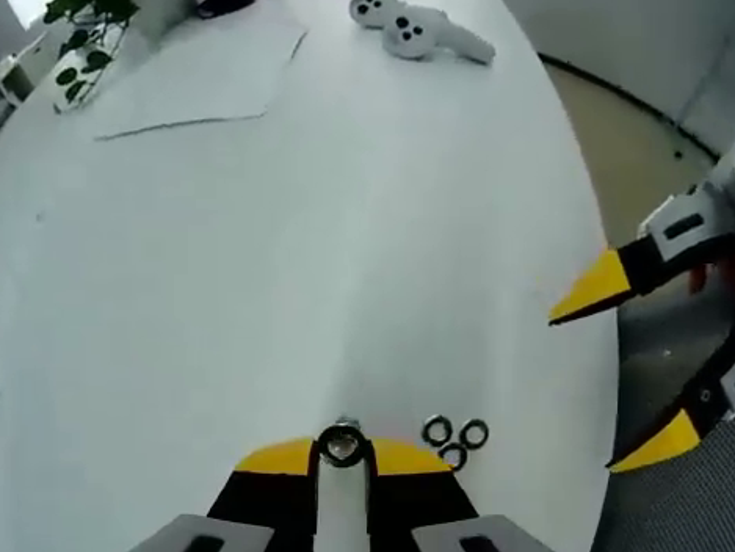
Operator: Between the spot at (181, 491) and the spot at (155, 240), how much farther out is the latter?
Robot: 7.1 cm.
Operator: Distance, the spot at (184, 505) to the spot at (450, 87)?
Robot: 44.0 cm.
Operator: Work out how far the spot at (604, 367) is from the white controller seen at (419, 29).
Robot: 37.8 cm.
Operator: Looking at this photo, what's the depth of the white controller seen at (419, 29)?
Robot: 29.9 cm.
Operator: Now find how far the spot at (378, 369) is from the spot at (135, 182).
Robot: 28.5 cm.
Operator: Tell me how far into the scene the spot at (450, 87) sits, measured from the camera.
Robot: 30.6 cm.
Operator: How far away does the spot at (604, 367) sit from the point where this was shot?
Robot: 19.6 cm.
